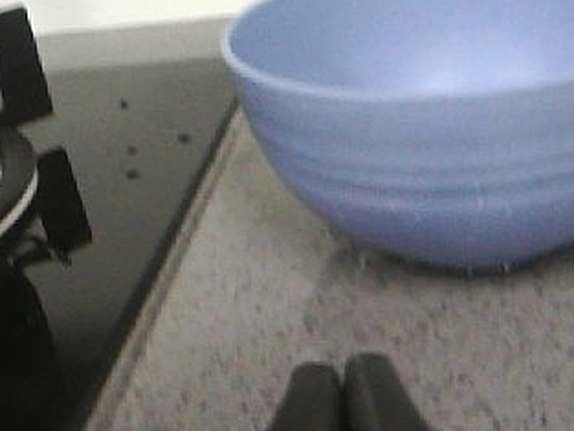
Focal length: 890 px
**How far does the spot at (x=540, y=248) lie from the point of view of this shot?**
0.250 m

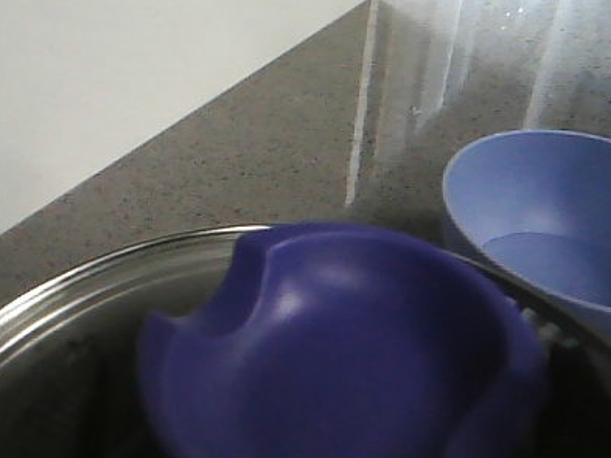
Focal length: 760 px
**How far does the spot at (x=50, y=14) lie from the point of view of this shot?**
0.388 m

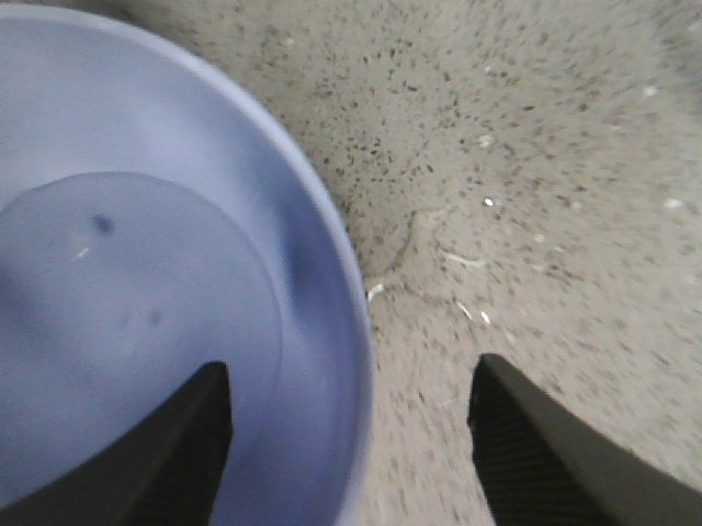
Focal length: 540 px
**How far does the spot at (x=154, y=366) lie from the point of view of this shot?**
0.172 m

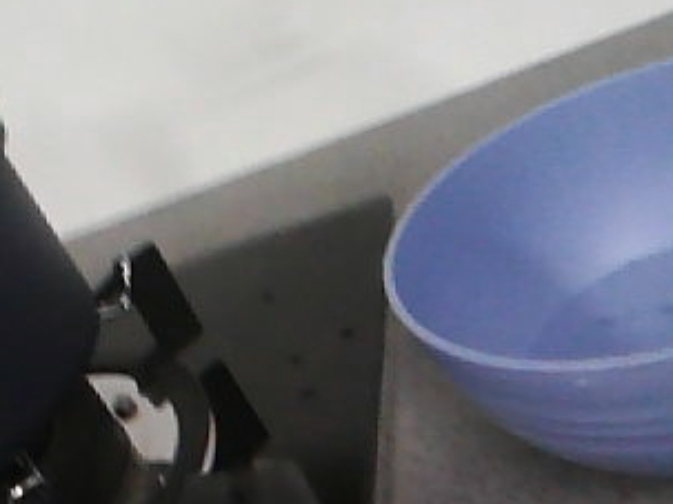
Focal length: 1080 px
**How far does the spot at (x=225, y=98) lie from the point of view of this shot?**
0.614 m

